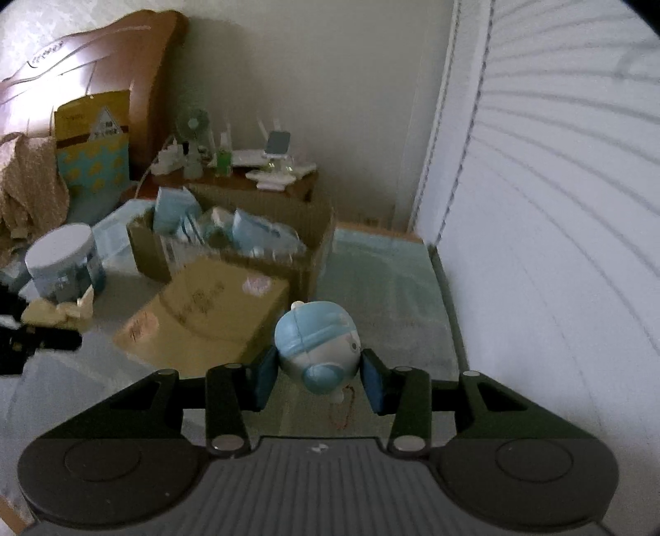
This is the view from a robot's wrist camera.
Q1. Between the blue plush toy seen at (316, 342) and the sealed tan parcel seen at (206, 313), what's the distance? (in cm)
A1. Best guess: 12.7 cm.

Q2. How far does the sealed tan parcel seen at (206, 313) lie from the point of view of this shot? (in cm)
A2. Approximately 21.7 cm.

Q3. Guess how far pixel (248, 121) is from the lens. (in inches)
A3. I'd estimate 35.6 in.

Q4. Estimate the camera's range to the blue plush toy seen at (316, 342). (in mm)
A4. It's roughly 120 mm from the lens.

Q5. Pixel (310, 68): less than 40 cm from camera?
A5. No.

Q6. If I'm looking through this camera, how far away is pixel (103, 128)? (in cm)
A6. Close to 65.1 cm.

